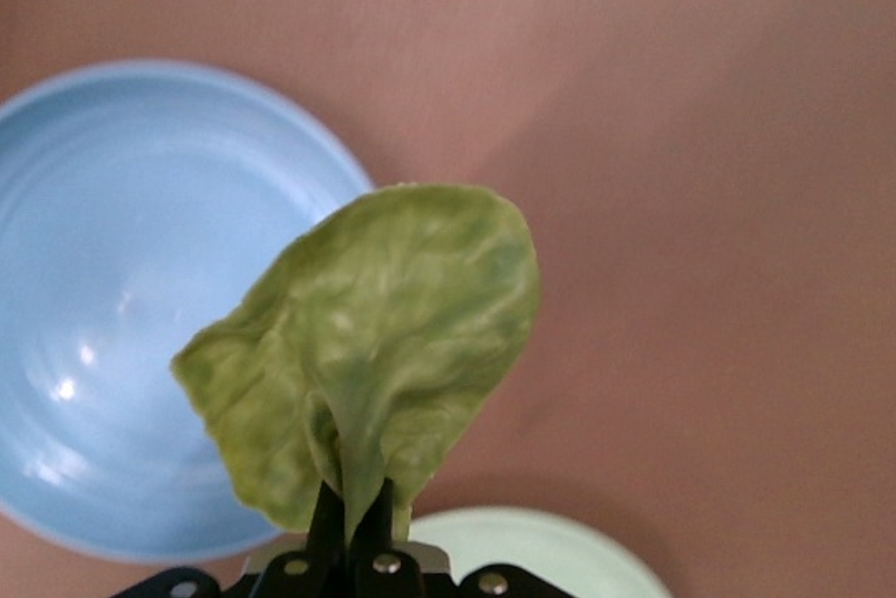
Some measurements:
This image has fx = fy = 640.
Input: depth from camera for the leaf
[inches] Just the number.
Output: 5.8
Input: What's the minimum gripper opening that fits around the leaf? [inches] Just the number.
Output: 2.4
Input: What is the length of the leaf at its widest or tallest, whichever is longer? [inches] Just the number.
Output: 3.5
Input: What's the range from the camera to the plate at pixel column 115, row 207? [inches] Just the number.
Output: 10.5
